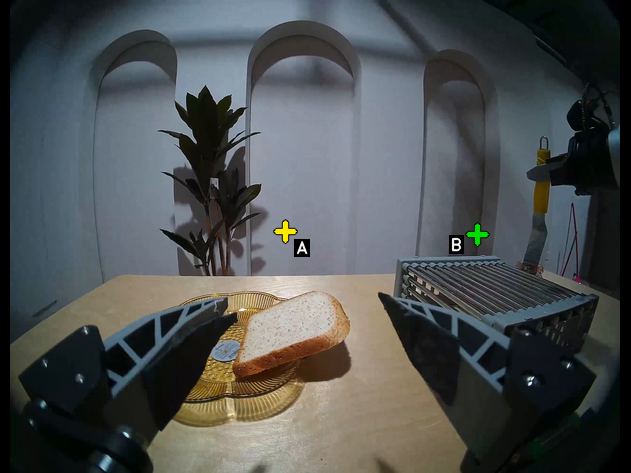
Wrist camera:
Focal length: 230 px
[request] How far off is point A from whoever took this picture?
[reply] 1.82 meters
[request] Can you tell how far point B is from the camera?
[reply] 2.02 meters
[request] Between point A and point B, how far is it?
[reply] 1.77 meters
